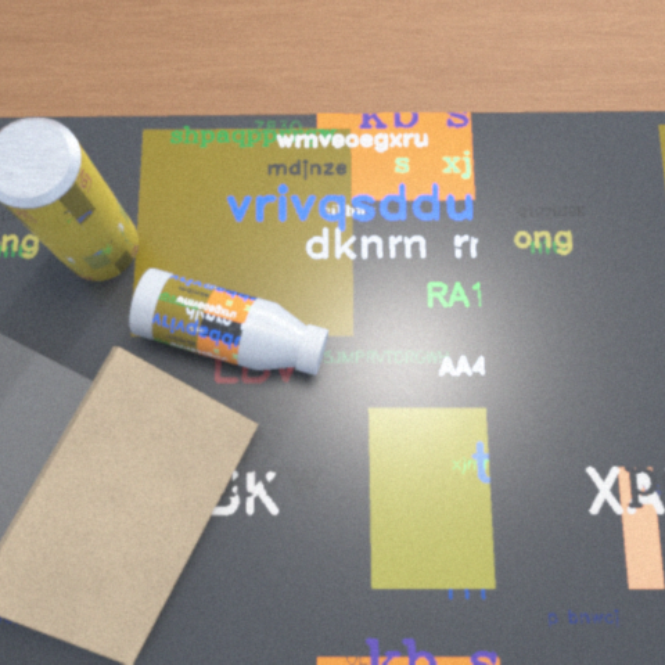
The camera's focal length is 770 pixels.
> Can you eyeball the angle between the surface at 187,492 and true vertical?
60 deg
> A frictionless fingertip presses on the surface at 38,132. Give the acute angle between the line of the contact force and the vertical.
0 deg
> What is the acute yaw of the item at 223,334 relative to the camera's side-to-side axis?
16 deg
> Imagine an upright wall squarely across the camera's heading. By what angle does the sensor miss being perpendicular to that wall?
14 deg
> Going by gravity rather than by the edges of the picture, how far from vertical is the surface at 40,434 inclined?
90 deg
